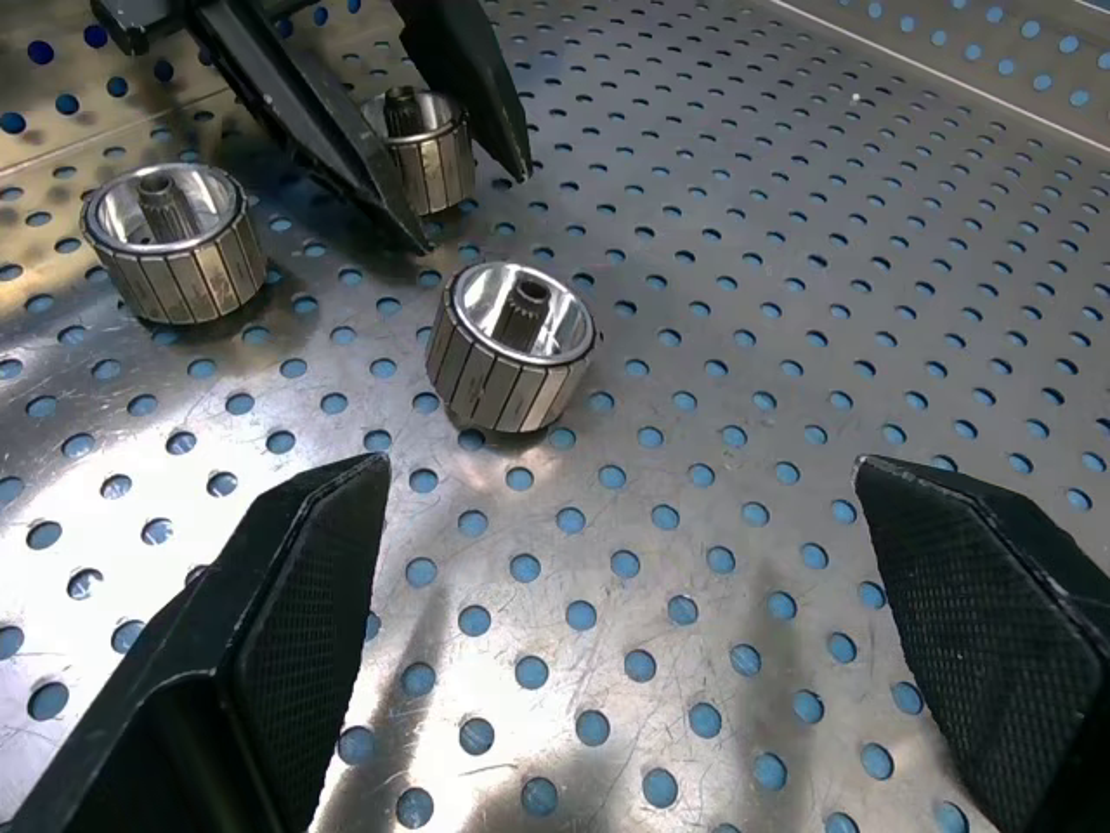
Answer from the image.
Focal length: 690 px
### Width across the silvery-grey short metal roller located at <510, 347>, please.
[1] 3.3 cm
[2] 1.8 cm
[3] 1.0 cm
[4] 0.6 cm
1

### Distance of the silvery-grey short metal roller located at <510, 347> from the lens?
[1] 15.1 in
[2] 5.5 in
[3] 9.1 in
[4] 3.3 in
2

